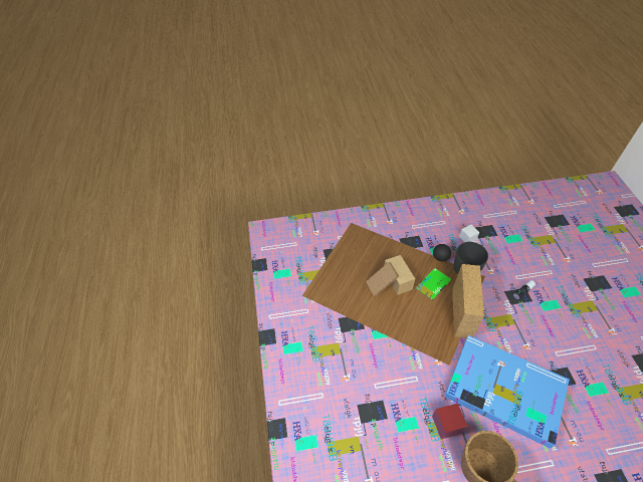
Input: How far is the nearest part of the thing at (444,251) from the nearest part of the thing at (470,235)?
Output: 6.9 centimeters
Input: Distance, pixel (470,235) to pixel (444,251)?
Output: 10.6 centimeters
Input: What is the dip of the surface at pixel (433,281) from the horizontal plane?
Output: 0°
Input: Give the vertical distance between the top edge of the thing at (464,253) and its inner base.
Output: 6.0 centimeters
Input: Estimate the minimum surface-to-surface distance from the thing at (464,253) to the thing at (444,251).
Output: 1.2 centimeters
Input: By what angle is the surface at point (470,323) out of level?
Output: 90°
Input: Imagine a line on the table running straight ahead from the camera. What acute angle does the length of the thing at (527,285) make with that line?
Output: 54°
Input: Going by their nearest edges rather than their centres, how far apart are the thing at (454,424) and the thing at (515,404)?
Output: 2.0 centimeters
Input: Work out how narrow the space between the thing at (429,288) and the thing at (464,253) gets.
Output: 2.5 centimeters
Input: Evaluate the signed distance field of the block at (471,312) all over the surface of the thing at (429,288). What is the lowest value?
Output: 1.8 centimeters
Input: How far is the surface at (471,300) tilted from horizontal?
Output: 0°
